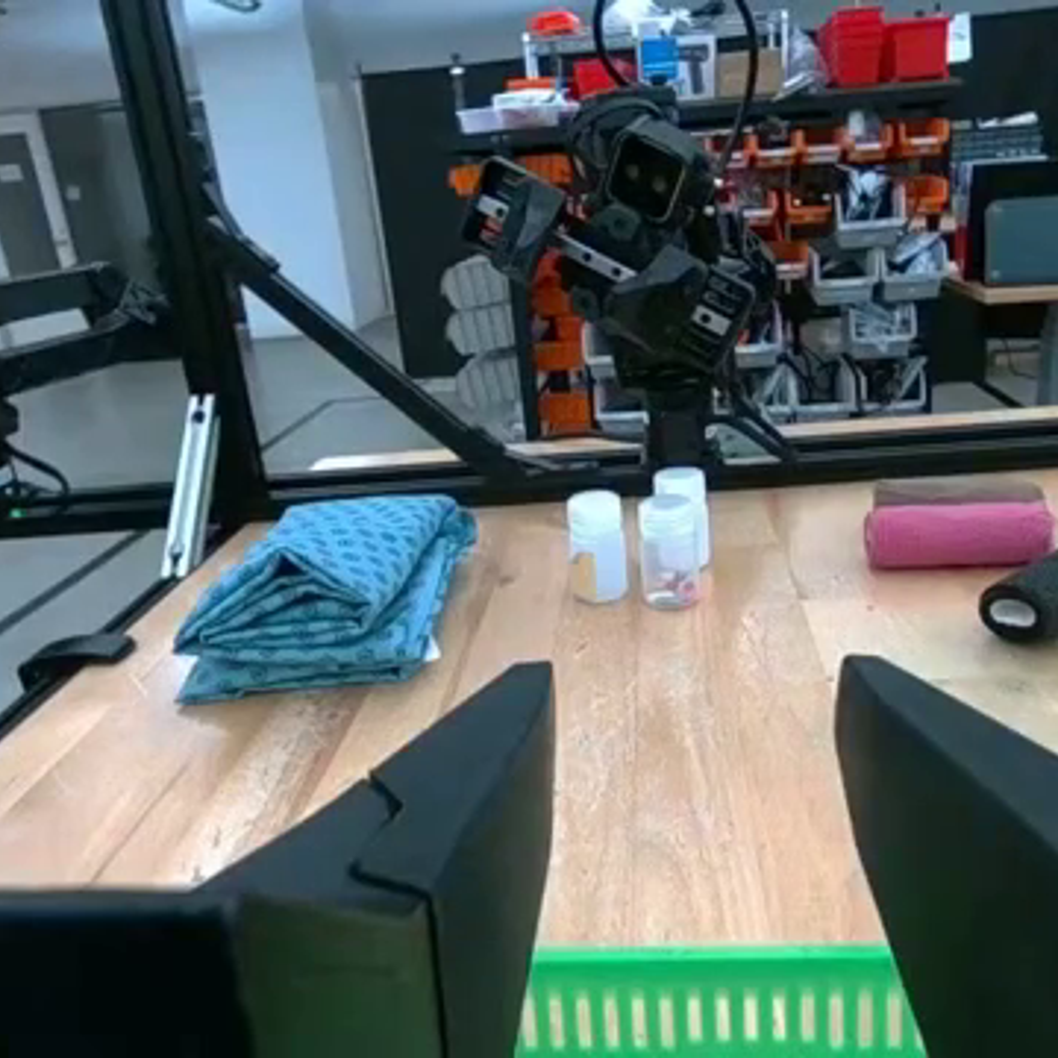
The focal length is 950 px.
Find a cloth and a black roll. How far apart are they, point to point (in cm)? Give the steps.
Cloth: pixel (318, 615), depth ~ 50.0 cm
Black roll: pixel (1044, 601), depth ~ 46.6 cm
Difference in the image plane ~ 36.7 cm
Depth difference = 50.0 - 46.6 = 3.4 cm
Distance = sqrt(difference in the image plane**2 + depth difference**2) = sqrt(36.7**2 + 3.4**2) = 36.9 cm
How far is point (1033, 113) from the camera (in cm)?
468.8
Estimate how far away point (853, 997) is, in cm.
23.7
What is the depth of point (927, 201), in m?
2.18
